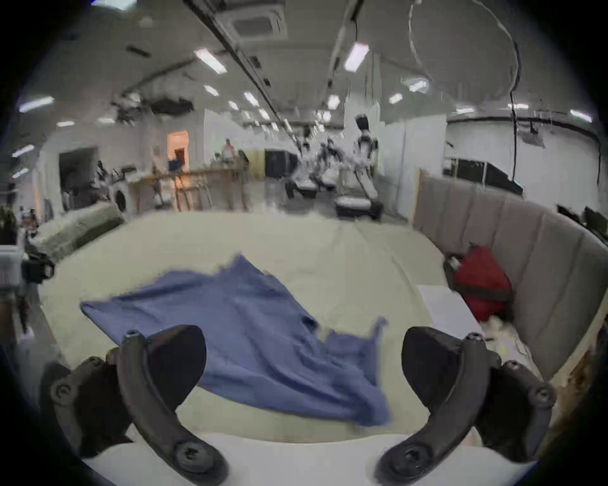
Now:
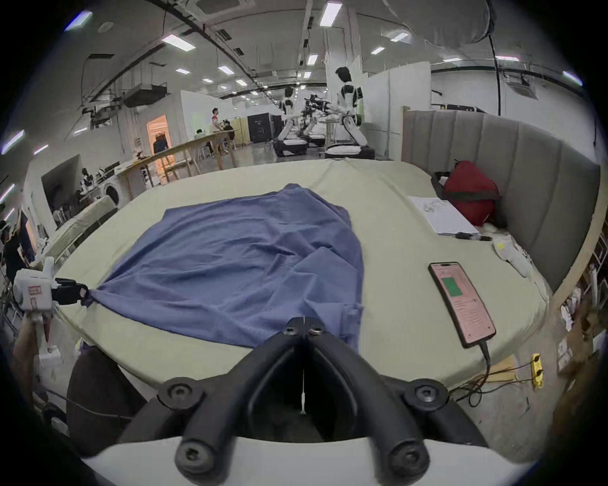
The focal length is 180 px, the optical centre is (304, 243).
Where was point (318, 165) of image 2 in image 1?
[327, 228]
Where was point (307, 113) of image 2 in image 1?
[321, 156]
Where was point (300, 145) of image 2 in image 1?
[312, 189]
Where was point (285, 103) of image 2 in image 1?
[302, 145]
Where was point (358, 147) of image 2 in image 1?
[368, 200]
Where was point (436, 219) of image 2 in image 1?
[441, 317]
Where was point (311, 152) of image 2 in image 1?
[320, 197]
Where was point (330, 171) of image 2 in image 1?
[339, 239]
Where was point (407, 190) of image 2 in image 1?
[416, 274]
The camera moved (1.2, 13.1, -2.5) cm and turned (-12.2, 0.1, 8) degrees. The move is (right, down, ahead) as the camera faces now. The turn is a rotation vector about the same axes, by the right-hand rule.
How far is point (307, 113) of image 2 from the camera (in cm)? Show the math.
In image 1: (321, 156)
Lens distortion: too large to triangulate
Depth by eye ≈ 310.5 cm
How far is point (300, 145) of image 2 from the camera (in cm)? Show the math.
In image 1: (312, 189)
Lens distortion: too large to triangulate
Depth by eye ≈ 344.7 cm
